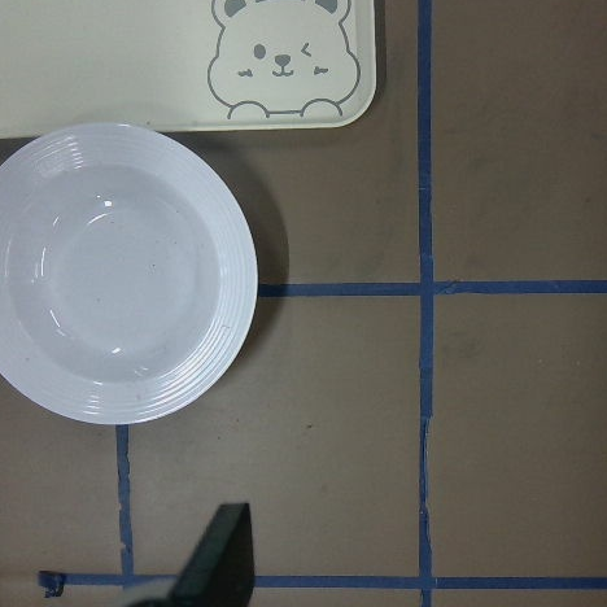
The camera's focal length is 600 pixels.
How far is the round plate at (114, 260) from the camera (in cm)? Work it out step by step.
True span ≈ 22.1 cm
Opposite edges: (112, 125), (112, 423)
Apparent span = 423 − 125 = 298 px
Distance from the camera = focal length × true span ÷ apparent span = 600 × 22.1 ÷ 298 = 44.5 cm
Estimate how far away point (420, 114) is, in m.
0.461
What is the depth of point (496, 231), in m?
0.467
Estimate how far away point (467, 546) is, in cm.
48.8
